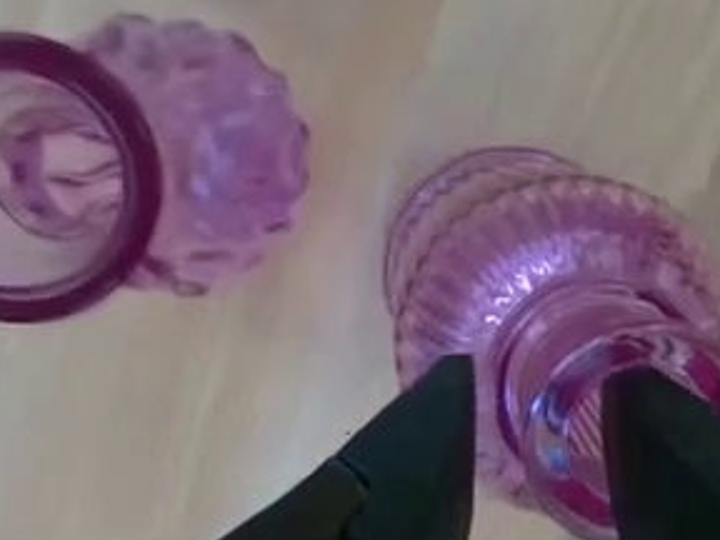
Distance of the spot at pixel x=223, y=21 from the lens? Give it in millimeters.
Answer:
About 212 mm.
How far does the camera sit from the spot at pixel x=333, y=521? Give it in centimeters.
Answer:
About 6.4 cm.
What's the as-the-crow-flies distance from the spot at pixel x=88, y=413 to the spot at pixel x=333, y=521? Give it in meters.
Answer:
About 0.184 m.
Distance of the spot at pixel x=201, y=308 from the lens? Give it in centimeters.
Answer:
About 22.6 cm.
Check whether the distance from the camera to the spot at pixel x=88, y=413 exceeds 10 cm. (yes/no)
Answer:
Yes.
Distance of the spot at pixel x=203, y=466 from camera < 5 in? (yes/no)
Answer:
No.
